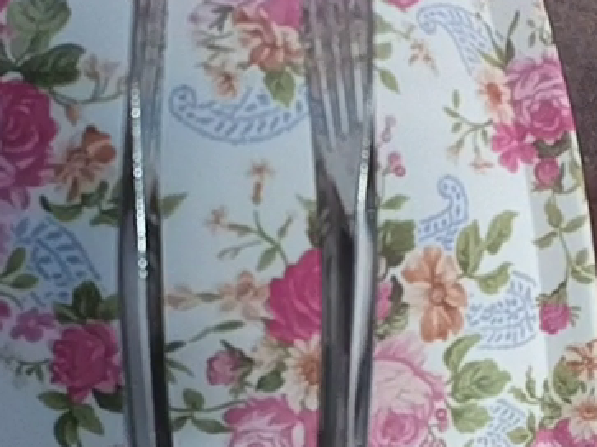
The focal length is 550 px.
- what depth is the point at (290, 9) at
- I'd say 5.5 inches.
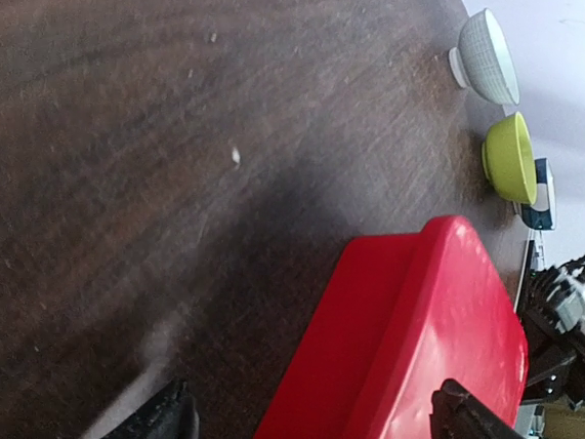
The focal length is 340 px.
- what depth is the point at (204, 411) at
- I'd say 4.6 inches.
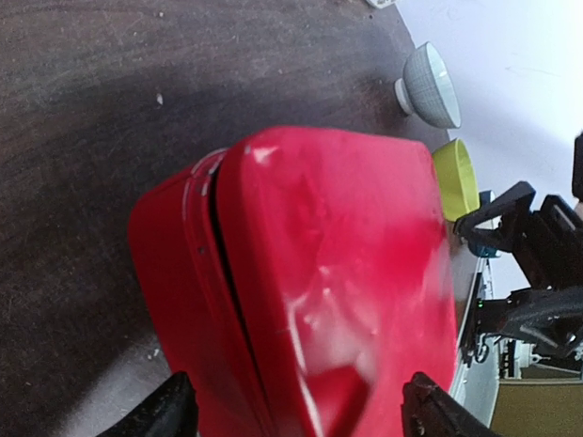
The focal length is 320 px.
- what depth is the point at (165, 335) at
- I'd say 4.1 inches.
